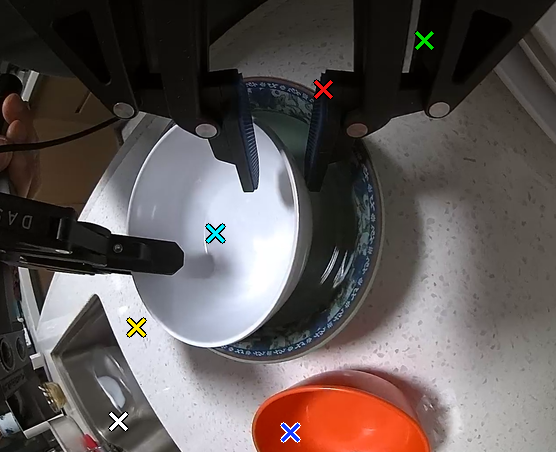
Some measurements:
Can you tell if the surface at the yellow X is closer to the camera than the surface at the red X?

No.

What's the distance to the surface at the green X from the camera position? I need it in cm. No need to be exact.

5

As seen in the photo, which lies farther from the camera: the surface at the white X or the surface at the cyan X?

surface at the white X

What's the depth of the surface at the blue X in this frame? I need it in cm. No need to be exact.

16

